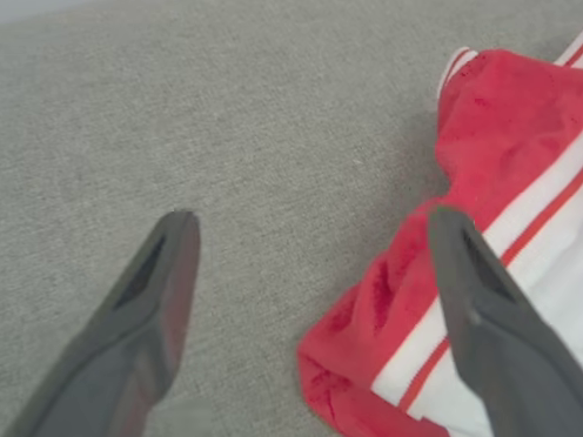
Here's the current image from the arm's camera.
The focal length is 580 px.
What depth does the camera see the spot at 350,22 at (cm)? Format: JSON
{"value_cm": 34.6}
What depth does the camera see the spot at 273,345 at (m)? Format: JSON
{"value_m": 0.241}
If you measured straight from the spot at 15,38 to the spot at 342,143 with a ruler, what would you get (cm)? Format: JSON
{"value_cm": 21.4}
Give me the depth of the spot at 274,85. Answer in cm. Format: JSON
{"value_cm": 31.5}
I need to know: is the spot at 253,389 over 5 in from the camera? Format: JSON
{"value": true}
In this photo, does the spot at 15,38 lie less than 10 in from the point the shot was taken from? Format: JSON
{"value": false}
